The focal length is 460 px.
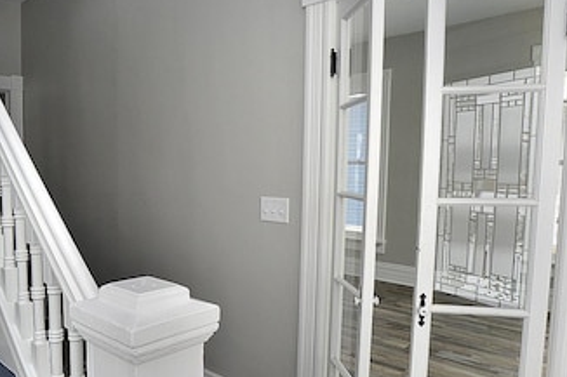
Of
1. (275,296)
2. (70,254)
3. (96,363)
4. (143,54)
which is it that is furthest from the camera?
(143,54)

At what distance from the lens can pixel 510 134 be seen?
1.75 metres

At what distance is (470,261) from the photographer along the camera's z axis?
1.78 meters

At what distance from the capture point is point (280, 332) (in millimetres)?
2244

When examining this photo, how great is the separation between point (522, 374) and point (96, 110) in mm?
2784

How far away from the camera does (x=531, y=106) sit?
169cm

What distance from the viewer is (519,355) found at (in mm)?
1735

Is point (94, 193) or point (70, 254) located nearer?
point (70, 254)

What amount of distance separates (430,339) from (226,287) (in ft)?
3.45

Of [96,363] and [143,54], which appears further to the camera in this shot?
[143,54]

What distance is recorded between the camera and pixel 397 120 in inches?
217

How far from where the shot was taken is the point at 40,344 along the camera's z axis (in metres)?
1.27

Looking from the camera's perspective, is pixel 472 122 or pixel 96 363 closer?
pixel 96 363

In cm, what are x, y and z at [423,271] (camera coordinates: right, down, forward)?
(45, 29, 168)

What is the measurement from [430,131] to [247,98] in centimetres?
95

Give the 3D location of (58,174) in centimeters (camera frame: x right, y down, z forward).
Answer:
(-182, -12, 341)

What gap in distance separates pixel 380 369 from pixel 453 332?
1.59 metres

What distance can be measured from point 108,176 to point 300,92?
1586 mm

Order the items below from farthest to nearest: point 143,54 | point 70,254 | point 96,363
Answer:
1. point 143,54
2. point 70,254
3. point 96,363

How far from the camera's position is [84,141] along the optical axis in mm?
3193

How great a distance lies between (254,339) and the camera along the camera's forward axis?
2330 millimetres

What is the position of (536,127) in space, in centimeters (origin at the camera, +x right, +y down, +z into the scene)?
(77, -19, 167)

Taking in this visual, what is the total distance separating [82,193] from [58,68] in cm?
104
